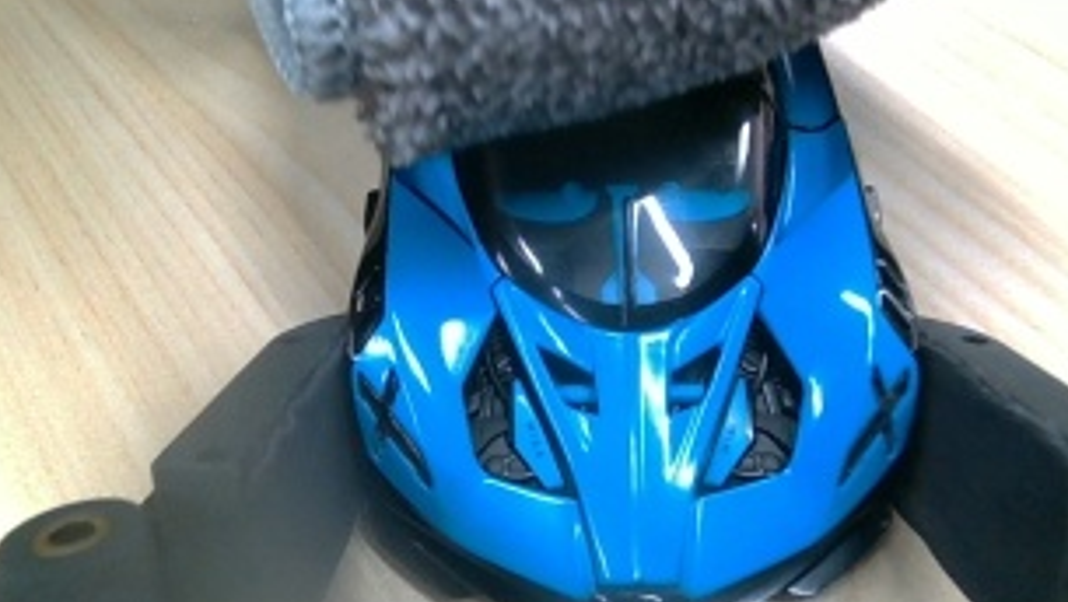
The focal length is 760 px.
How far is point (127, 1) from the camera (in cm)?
15.6
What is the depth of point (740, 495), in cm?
7.3
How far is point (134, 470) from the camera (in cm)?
10.5
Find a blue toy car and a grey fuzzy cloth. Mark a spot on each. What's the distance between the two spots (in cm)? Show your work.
Blue toy car: pixel (635, 365), depth ≈ 7.6 cm
Grey fuzzy cloth: pixel (502, 15), depth ≈ 7.0 cm
Gap in the image plane ≈ 3.5 cm
Depth gap = 7.6 - 7.0 = 0.6 cm
Distance = √(gap in the image plane² + depth gap²) = √(3.5² + 0.6²) = 3.6 cm
